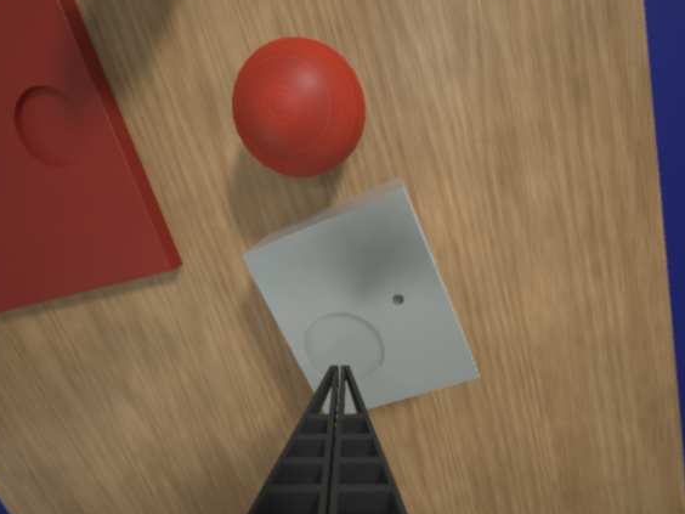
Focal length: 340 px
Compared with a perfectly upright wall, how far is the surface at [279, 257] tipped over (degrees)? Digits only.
90
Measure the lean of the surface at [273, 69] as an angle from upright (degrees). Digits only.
65
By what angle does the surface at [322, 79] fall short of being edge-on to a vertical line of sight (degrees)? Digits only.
53
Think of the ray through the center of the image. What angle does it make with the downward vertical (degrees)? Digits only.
21
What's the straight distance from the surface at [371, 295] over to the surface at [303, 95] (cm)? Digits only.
10
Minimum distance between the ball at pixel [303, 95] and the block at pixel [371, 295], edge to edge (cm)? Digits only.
2
